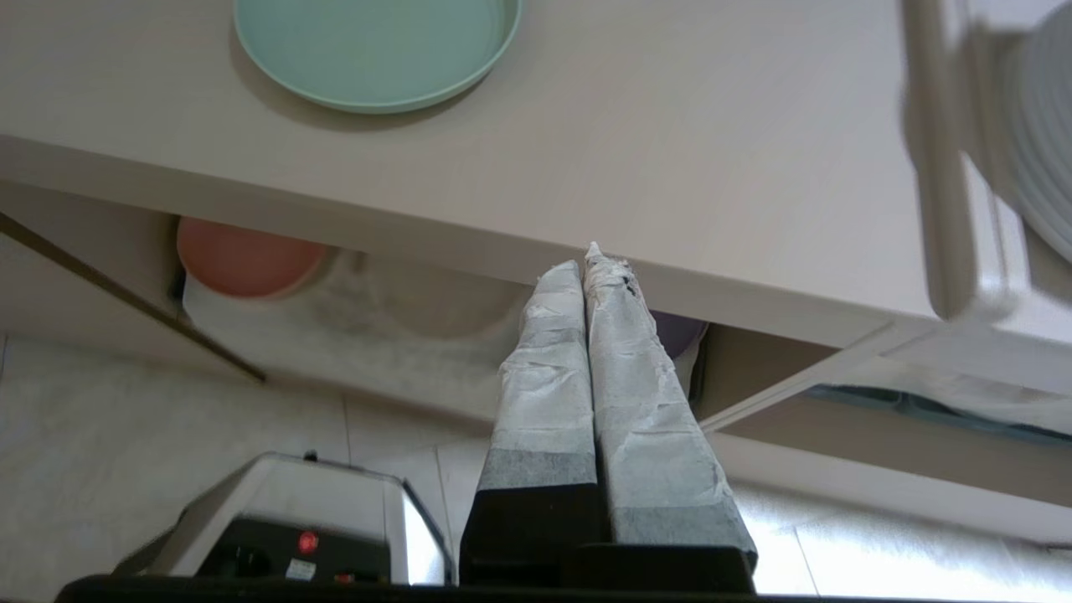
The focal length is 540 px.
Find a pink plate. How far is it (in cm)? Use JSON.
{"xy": [244, 255], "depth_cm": 75.2}
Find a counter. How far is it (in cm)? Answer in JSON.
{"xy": [670, 168], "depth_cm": 35.3}
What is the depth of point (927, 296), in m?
0.332
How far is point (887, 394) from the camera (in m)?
0.777
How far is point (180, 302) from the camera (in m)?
0.769
